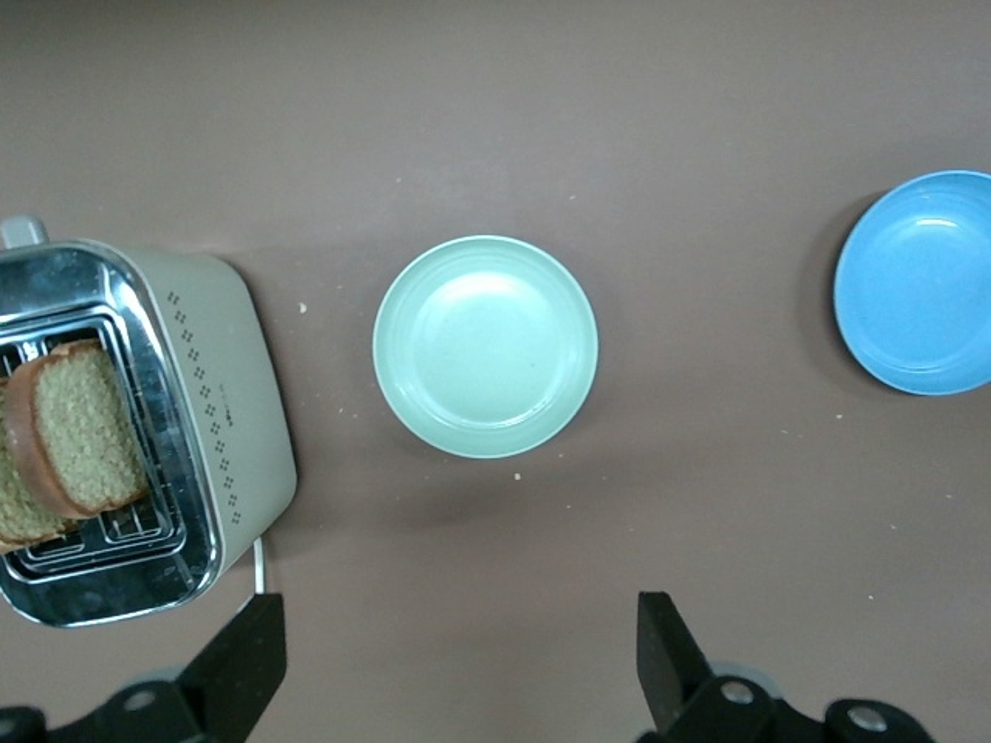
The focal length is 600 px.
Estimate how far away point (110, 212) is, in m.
0.54
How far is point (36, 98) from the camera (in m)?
0.52
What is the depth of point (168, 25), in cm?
51.4
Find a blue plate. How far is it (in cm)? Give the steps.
Location: (922, 282)
Endpoints: (911, 180), (911, 393)
Apparent size = 393 - 180 = 213 px
Physical size ≈ 19.1 cm
Distance = focal length × physical size / apparent size = 600 × 19.1 / 213 = 53.8 cm
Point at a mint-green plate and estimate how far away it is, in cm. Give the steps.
Location: (485, 347)
Endpoints: (406, 426), (565, 268)
Apparent size = √((565 - 406)² + (426 - 268)²) = 224 px
Physical size ≈ 20.2 cm
Distance = focal length × physical size / apparent size = 600 × 20.2 / 224 = 54.1 cm
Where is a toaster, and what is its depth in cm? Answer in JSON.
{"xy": [233, 418], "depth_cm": 44.5}
